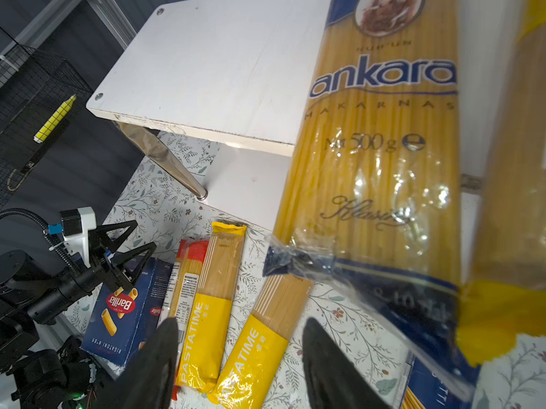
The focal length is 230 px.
> What's the depth to the spot at column 282, row 147? Reply in plain English.
Depth: 17.5 cm.
> nearer the camera? the spot at column 24, row 318 or the spot at column 228, row 122
Reply in plain English.
The nearer one is the spot at column 228, row 122.
> How far off is the spot at column 433, row 391 from whoever took this picture? Reply in plain English.
It's 33.7 cm away.
> How much farther into the scene does the spot at column 144, row 248 lie than the spot at column 319, row 105? Reply in plain English.
Approximately 24.6 cm.
> So how far away from us is the spot at column 246, row 128 in this picture? Reply in plain English.
About 18.5 cm from the camera.
